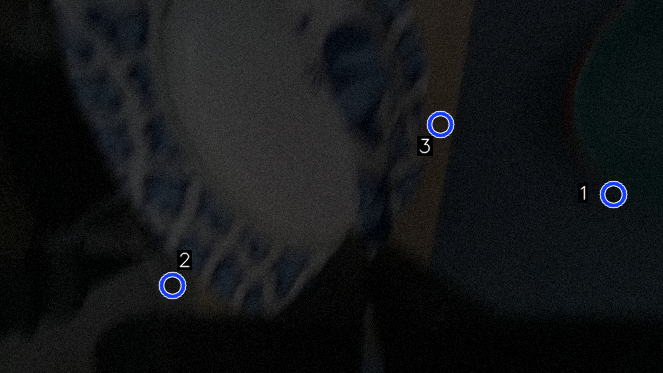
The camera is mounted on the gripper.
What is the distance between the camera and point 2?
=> 192.6 centimetres
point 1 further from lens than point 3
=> Yes
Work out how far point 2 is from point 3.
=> 210.0 centimetres
